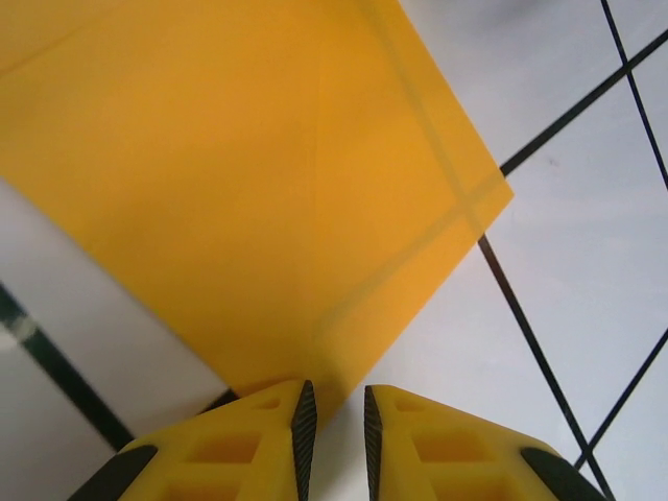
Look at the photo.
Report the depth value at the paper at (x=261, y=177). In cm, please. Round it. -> 9cm
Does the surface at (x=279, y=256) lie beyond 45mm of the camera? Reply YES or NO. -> YES
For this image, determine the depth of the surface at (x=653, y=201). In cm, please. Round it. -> 16cm
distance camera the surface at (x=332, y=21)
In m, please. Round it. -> 0.10m
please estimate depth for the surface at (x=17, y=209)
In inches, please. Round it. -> 3in
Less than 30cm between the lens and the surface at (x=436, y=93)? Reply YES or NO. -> YES
